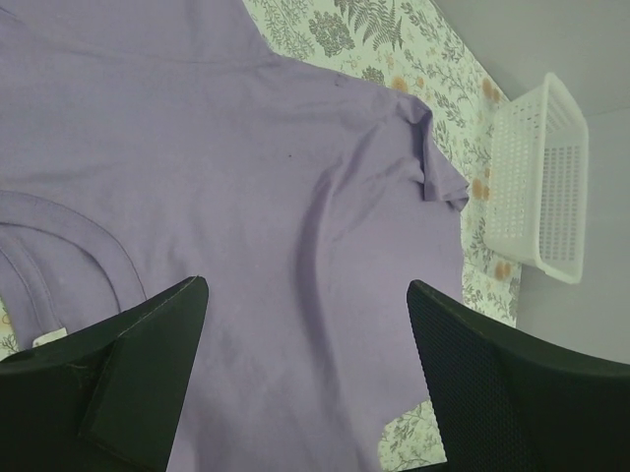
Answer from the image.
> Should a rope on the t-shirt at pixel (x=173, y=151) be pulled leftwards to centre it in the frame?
no
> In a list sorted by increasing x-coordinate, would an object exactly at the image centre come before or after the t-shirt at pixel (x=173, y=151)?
after
